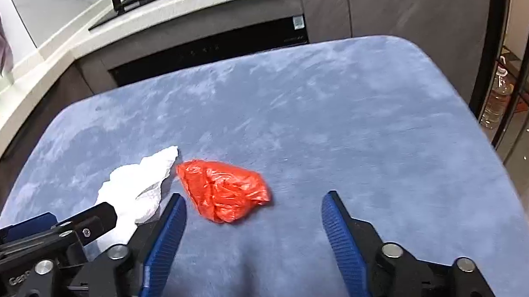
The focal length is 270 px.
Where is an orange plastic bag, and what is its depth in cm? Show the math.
Pixel: (224, 191)
Endpoints: (210, 161), (243, 217)
Size in pixels = sqrt((243 - 210)**2 + (217 - 161)**2) = 65 px
True size ~ 5.1 cm
Distance from the camera = focal length * true size / size in pixels = 270 * 5.1 / 65 = 21.2 cm
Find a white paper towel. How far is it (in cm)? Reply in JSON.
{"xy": [133, 189], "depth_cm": 23.9}
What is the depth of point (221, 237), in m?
0.20
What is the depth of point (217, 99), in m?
0.34
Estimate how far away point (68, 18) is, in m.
0.79
